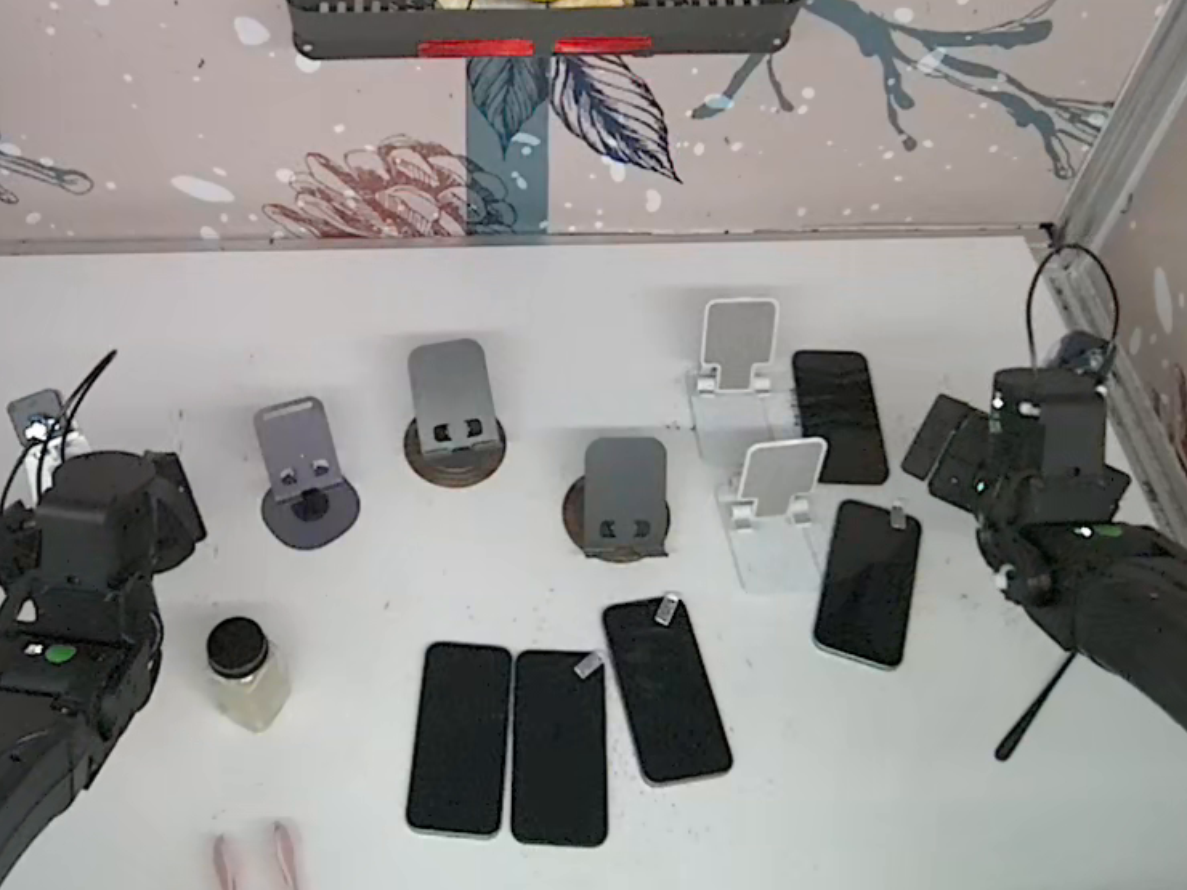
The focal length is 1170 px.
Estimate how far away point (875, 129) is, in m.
1.186
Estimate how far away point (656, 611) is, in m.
0.948
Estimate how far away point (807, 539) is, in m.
1.004
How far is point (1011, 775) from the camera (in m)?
0.879
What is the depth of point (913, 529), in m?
1.005
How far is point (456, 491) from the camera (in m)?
1.022
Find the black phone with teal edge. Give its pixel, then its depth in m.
(863, 611), 1.118 m
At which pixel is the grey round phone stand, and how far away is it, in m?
(313, 502), 1.020 m
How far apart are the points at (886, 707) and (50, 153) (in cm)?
93.7
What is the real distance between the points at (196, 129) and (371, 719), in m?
0.607
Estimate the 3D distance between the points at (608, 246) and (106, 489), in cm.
73.4
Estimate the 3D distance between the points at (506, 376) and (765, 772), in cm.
42.5
